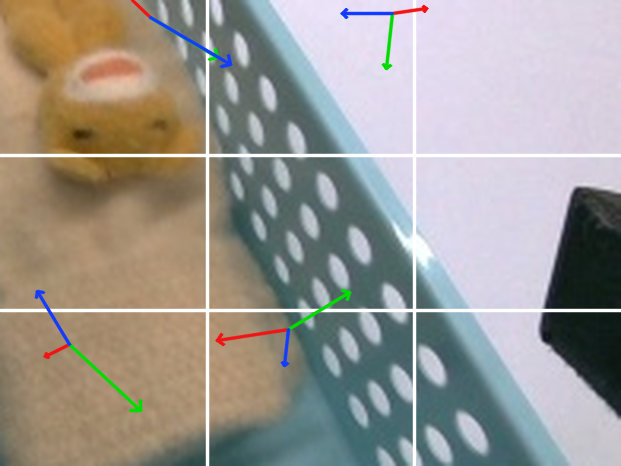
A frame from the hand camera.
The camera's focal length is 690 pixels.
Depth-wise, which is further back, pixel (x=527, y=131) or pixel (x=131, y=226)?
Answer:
Pixel (x=527, y=131) is further.
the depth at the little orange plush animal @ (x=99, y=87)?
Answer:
Somewhere near 16.6 cm.
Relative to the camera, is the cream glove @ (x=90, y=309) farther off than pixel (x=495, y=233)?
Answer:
No.
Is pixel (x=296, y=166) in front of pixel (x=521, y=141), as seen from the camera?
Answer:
Yes.
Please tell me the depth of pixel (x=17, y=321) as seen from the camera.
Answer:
I'd estimate 16.2 cm.
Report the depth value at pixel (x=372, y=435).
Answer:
Close to 18.6 cm.
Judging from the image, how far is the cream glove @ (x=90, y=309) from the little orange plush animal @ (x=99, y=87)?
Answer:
That's roughly 5.6 cm.
